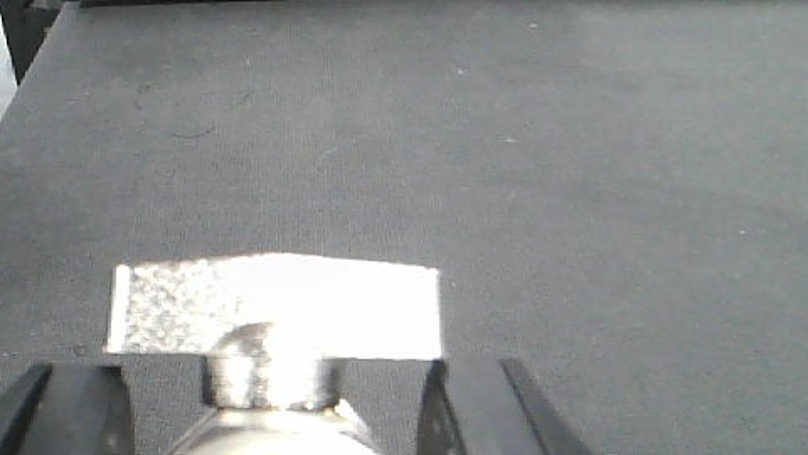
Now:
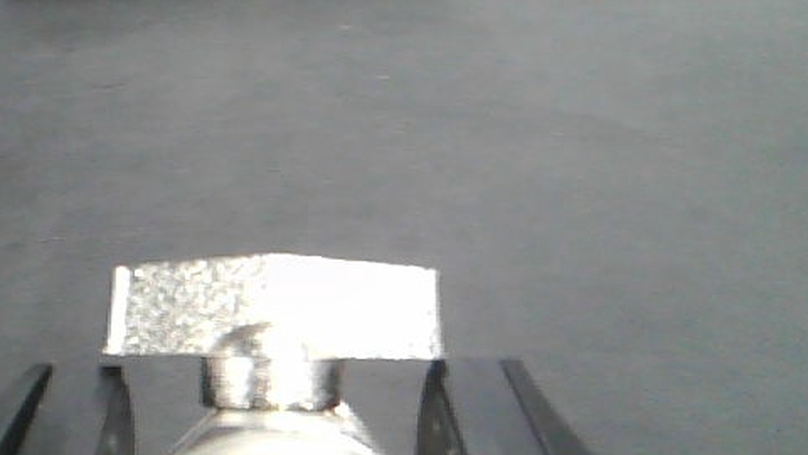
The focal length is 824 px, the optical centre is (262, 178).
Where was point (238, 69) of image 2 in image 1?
[335, 118]
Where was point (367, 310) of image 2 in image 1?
moved
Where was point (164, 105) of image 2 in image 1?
[251, 160]
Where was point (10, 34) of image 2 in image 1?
[81, 62]
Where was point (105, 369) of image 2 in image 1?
on the gripper
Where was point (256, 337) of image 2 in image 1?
moved
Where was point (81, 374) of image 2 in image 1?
on the gripper
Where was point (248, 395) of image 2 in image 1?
moved
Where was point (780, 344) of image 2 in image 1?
out of view
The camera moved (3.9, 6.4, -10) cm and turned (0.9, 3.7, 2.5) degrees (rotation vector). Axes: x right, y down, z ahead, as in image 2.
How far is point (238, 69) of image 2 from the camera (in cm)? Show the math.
In image 1: (335, 118)
Lens distortion: small
Without the rotation = (335, 118) rotated by (-0.9, -3.7, -2.5) degrees = (279, 129)
Parallax in y = 129 - 69 = 60 px
Pixels from centre = 129 - 178 = -49 px
Depth = (focal length · move down - pixels from centre · move ahead) / parallax = (824 · 6.4 - (-49) · (-10)) / 60 = (5273.6 - 490) / 60 = 4783.6 / 60 = 79.7 cm
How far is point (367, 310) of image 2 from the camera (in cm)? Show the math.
In image 1: it moved, so can't triangulate
Depth by eye ≈ 11.0 cm
